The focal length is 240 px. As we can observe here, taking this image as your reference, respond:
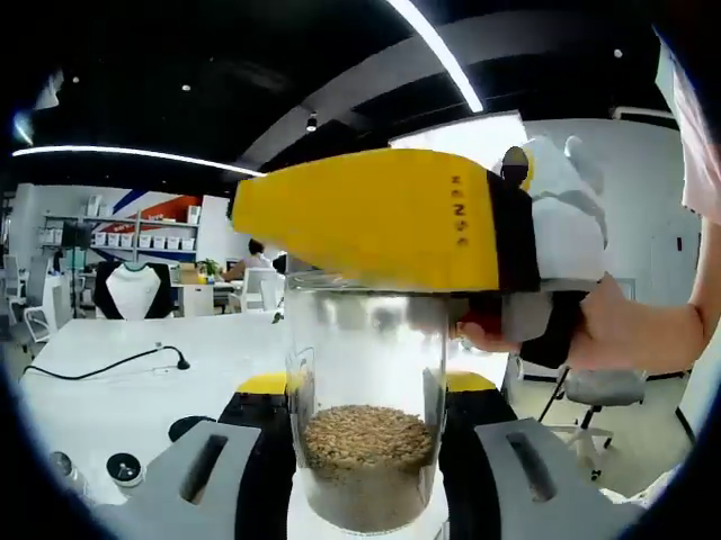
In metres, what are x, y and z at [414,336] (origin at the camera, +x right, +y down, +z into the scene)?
(0.014, 0.022, 0.070)

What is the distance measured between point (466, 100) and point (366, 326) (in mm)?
2456

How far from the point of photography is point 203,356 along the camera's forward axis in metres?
0.497

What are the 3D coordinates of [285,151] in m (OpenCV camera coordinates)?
(-1.278, -1.799, 3.199)

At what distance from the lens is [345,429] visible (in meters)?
0.068

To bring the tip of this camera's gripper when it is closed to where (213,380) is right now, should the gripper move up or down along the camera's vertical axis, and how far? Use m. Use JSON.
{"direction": "down", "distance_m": 0.195}

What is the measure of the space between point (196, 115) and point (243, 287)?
2.309 meters

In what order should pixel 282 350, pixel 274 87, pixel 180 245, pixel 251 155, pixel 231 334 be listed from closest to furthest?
pixel 282 350, pixel 231 334, pixel 274 87, pixel 251 155, pixel 180 245

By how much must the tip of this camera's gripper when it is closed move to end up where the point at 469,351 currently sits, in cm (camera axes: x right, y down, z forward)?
(32.6, 21.9, 55.2)

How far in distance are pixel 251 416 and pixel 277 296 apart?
6.159 feet

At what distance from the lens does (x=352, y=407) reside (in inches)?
2.76

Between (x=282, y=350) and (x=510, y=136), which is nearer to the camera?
(x=282, y=350)

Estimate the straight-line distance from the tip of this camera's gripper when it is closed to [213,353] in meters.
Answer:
0.625

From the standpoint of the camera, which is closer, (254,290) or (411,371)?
(411,371)

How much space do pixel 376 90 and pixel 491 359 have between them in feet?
7.933

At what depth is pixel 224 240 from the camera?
441.7cm

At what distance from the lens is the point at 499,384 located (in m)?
0.430

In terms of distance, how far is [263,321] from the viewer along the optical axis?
990 millimetres

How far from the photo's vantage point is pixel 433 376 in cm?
7.4

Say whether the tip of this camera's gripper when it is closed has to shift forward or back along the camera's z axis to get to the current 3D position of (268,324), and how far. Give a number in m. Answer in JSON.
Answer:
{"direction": "forward", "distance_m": 0.821}

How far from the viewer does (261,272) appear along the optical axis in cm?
226.8

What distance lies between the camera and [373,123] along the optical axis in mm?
2614

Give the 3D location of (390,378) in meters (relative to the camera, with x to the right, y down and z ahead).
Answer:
(0.007, 0.036, 0.070)

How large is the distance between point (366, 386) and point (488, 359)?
67.0cm

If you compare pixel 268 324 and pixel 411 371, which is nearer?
pixel 411 371

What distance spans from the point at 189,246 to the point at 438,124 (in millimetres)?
4720

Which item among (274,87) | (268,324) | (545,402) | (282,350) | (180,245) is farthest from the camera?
(180,245)
